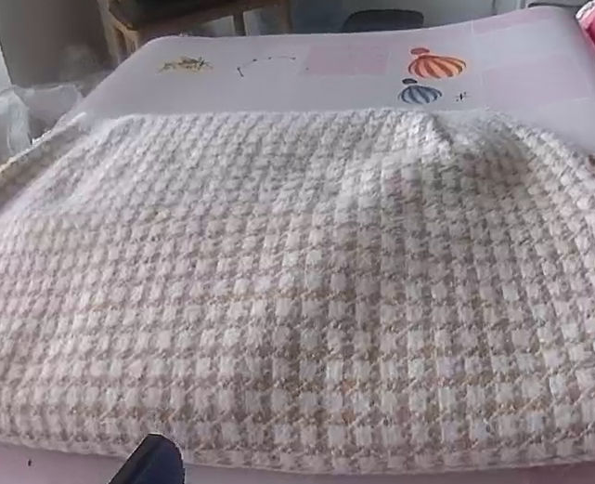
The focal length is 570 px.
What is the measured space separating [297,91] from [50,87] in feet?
3.82

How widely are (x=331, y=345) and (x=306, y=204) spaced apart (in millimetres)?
87

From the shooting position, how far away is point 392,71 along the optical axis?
0.58m

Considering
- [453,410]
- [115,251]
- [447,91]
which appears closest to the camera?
[453,410]

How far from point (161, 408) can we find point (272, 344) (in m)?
0.06

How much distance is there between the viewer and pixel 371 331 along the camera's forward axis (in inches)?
9.35

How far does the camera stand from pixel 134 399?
0.24 m

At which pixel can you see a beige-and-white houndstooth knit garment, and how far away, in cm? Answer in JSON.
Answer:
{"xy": [304, 280], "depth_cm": 25.5}

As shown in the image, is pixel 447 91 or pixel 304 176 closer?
pixel 304 176

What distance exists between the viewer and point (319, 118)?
1.300 feet

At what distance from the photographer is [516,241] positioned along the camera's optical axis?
10.76 inches

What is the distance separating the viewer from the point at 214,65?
2.140 feet

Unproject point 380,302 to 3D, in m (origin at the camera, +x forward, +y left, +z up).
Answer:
(0.246, -0.036, -0.026)

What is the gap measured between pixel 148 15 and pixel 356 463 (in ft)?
3.90

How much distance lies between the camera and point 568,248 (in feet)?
0.85

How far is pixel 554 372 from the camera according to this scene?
0.21m

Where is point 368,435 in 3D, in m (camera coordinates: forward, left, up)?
(0.217, -0.027, -0.077)

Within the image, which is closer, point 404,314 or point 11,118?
point 404,314
